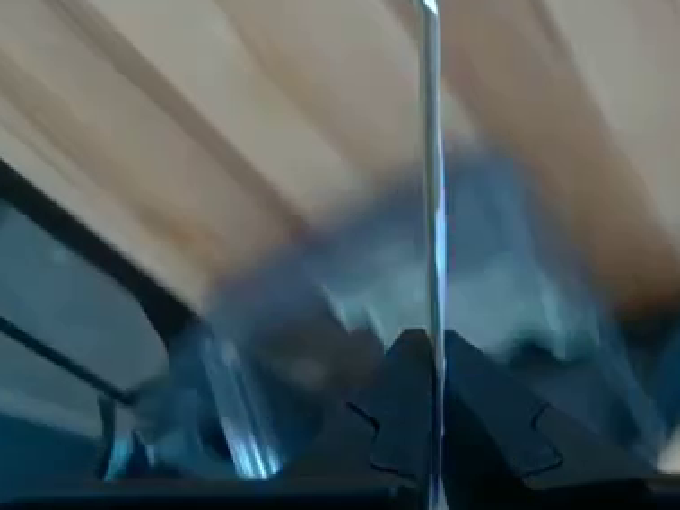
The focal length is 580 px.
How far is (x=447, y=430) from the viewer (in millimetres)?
83

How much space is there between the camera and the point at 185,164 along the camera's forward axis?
0.874 ft

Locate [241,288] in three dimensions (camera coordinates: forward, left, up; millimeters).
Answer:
(319, 52, -18)

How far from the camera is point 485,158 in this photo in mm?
243

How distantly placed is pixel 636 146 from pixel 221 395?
23.8 centimetres

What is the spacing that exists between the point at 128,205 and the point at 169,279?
5.1 centimetres

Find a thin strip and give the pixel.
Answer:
(431, 126)

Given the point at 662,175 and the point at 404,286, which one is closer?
the point at 662,175

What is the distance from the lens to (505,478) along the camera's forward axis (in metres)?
0.060

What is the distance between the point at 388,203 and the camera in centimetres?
26.6

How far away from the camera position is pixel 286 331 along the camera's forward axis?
327 millimetres

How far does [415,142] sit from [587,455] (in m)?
0.196

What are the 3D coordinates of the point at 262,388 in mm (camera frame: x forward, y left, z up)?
(329, 42, -75)

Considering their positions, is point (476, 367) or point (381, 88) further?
point (381, 88)

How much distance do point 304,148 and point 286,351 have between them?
132 mm

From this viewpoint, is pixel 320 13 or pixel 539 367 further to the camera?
pixel 539 367

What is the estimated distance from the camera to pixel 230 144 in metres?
0.255

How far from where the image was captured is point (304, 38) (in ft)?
0.715
